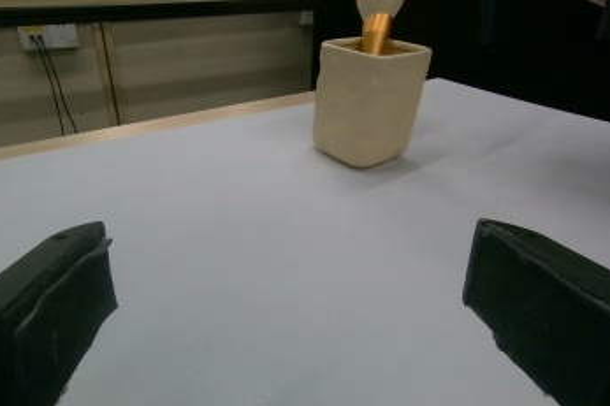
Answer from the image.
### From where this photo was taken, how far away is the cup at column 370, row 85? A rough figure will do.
0.33 metres

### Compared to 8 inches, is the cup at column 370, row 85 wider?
Nope

